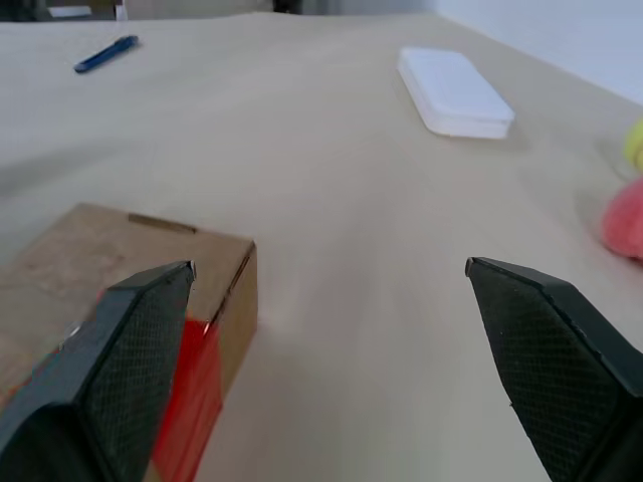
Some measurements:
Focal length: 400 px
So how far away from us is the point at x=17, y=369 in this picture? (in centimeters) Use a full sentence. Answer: The estimated depth of the point at x=17, y=369 from the camera is 12 cm.
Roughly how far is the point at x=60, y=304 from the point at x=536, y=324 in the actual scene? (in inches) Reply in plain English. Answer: Straight-line distance, the point at x=60, y=304 to the point at x=536, y=324: 6 in.
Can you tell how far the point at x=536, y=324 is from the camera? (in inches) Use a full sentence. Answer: The range from the camera to the point at x=536, y=324 is 3 in.
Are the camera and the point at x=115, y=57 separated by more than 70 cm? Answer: no
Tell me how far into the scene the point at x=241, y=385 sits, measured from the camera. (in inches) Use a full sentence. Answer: Seen from the camera, the point at x=241, y=385 lies at a depth of 7 in.
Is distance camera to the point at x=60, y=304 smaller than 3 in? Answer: no
